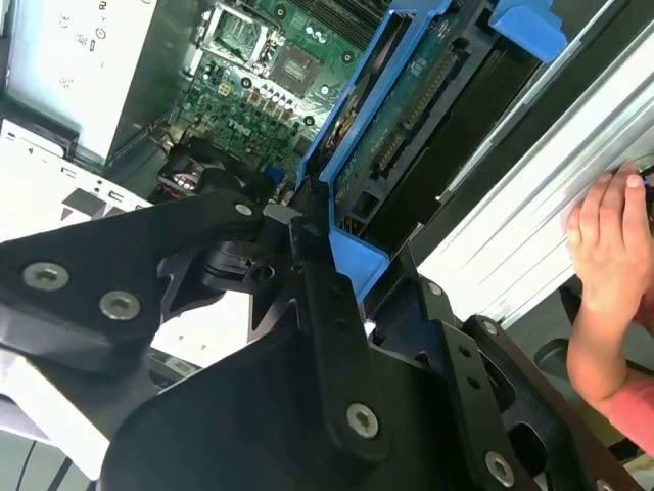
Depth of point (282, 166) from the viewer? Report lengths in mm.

465 millimeters

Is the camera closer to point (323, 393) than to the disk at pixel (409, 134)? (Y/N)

Y

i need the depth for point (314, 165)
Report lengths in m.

0.201 meters

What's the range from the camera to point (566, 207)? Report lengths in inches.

19.5 inches

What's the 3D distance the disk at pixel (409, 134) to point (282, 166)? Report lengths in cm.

36.0 centimeters

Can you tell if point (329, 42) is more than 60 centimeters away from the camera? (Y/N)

N

